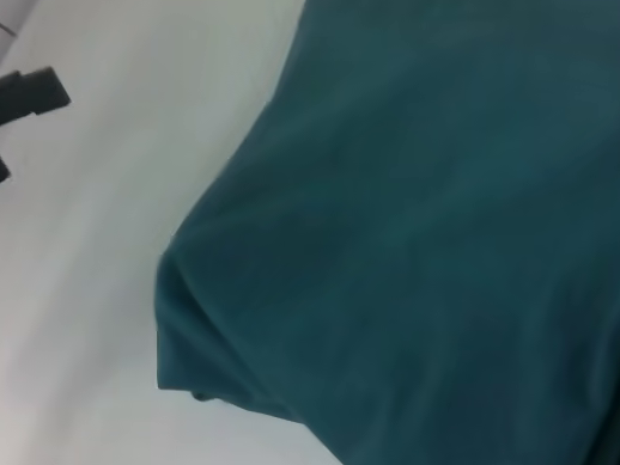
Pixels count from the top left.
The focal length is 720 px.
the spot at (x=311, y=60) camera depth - 439 mm
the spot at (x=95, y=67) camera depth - 616 mm
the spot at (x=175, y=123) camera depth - 509 mm
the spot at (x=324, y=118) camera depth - 389 mm
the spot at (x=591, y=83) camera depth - 311 mm
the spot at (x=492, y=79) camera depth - 343 mm
